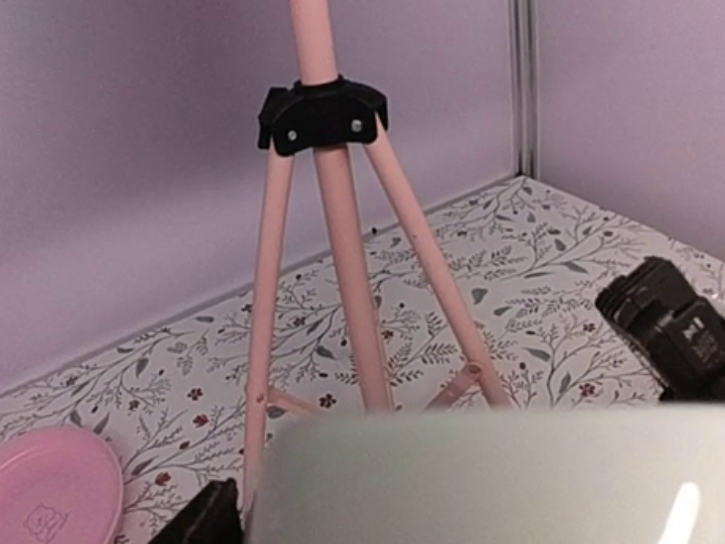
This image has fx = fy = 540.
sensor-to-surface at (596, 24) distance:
25.9 inches.
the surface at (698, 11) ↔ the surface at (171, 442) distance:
30.0 inches.
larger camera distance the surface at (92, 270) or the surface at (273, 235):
The surface at (92, 270).
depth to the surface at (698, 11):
20.1 inches.
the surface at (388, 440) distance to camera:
2.5 inches.
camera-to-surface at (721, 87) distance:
20.9 inches.
